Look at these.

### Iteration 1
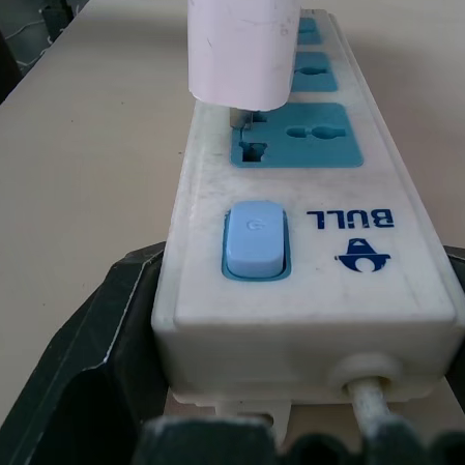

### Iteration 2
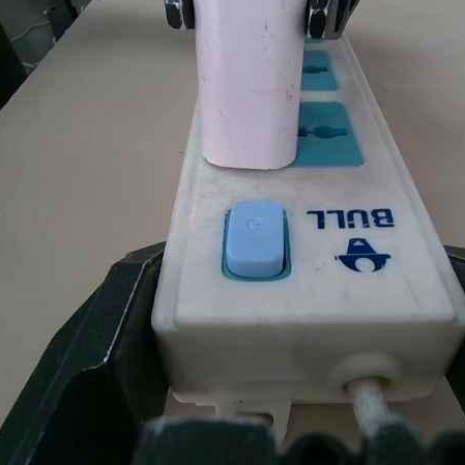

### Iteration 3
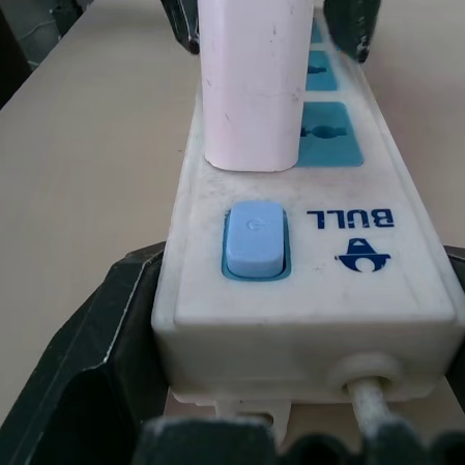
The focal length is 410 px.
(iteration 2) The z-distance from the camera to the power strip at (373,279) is 2.9 inches.
